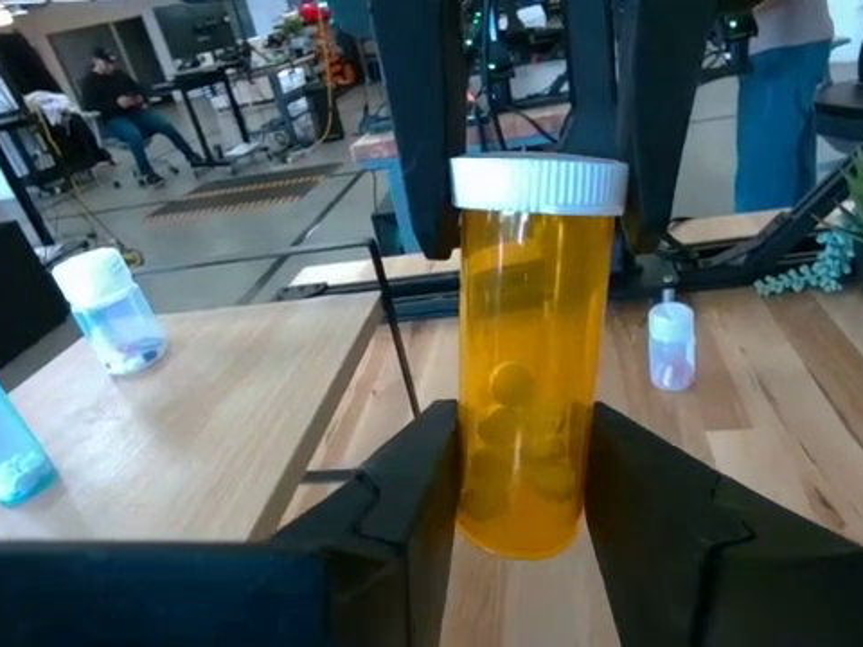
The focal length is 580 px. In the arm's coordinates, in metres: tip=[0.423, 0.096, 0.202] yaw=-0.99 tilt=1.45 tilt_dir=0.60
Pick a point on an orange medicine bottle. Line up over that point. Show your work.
Orange medicine bottle: pixel (524, 387)
Where the gripper would land: (528, 429)
Gap right in the picture: about 0.001 m
Gap up in the picture: about -0.015 m, after correcting for the viewing angle (in raw pixels, the point is above the landing spot)
Picture right, in the arm's axes = (cos(yaw), sin(yaw)) = (cos(-0.99), sin(-0.99)) = (0.549, -0.836)
Picture up, in the arm's axes = (-sin(yaw), cos(yaw)) = (0.836, 0.549)
Move = gap right * picture right + gap up * picture up = 0.001 * (0.549, -0.836) + (-0.015) * (0.836, 0.549) = (-0.012, -0.009) m
New position = tip + move = (0.423, 0.096) + (-0.012, -0.009) = (0.411, 0.087) m
Distance to move = sqrt((-0.012)^2 + (-0.009)^2) = 0.015 m
Lined up already (within 0.02 m)? 0.015 < 0.02, so yes
